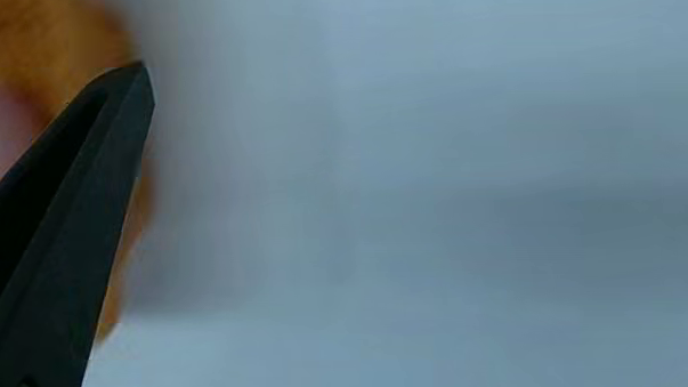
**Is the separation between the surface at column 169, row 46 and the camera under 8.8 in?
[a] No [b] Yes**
[a] No

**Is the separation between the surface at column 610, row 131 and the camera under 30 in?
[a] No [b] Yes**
[b] Yes

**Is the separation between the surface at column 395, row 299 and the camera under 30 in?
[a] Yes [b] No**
[a] Yes

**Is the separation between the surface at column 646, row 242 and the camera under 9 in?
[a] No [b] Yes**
[a] No

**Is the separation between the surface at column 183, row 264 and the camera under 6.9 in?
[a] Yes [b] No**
[b] No

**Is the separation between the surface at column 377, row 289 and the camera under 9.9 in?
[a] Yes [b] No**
[b] No

